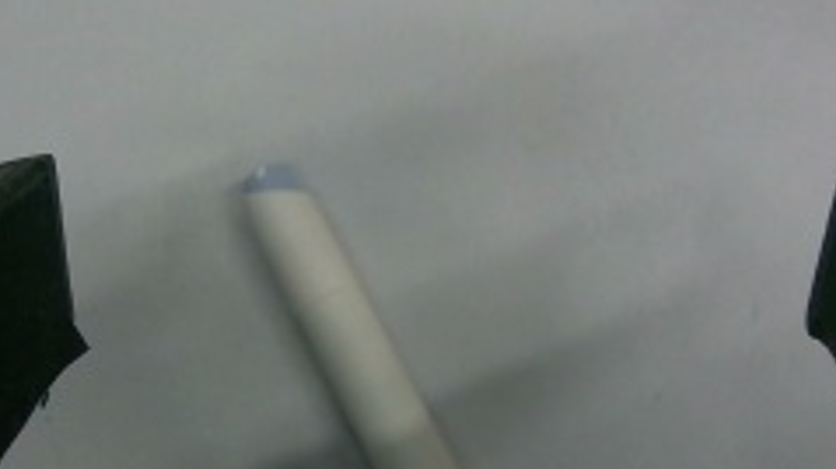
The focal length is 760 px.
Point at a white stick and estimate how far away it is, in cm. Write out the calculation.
Location: (362, 369)
Edges: (334, 401), (405, 364)
Size in the image = √((405 - 334)² + (401 - 364)²) = 80 px
True size ≈ 1.4 cm
Depth = focal length · true size / size in the image = 760 · 1.4 / 80 = 13.3 cm
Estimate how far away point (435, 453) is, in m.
0.13
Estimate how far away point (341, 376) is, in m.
0.14
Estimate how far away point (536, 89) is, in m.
0.16
